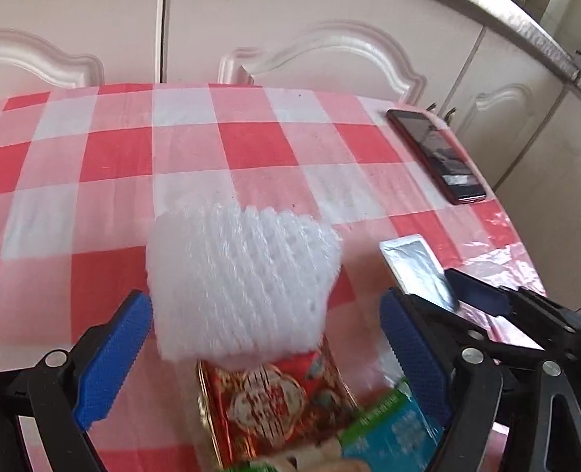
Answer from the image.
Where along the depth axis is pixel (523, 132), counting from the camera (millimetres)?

~560 mm

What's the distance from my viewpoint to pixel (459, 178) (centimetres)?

~28.4 cm

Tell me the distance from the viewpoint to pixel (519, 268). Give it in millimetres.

~247 mm

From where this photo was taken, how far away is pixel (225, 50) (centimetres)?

~26.8 cm

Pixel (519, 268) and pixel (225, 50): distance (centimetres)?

~36.5 cm

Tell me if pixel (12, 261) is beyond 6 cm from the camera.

Yes

